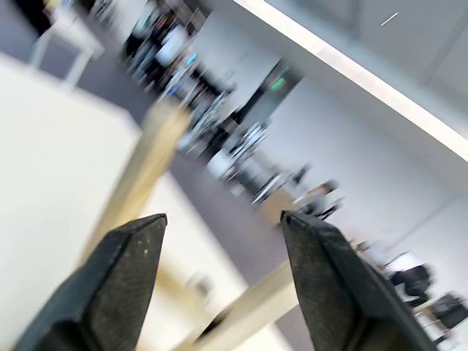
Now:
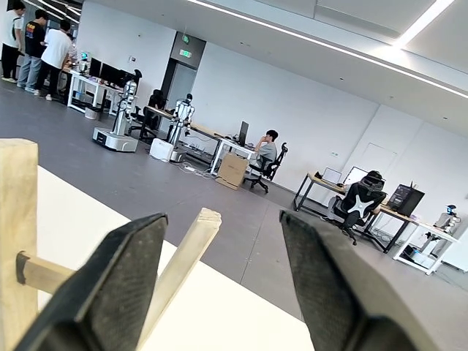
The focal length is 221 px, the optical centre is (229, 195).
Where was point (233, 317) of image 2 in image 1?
out of view
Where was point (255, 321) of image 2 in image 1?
out of view
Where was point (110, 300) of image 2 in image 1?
on the gripper
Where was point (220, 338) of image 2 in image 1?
out of view
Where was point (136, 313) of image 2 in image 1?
on the gripper
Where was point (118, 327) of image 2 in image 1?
on the gripper
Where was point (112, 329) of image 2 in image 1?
on the gripper
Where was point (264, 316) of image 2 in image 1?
out of view
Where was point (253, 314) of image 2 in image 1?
out of view
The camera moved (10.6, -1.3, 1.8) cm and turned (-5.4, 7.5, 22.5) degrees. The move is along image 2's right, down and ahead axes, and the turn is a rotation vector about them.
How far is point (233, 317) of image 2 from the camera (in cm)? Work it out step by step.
Match in image 1: out of view, so can't triangulate
Depth ≈ 35.0 cm
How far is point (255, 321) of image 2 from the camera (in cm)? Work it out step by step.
Match in image 1: out of view, so can't triangulate
Depth ≈ 35.9 cm
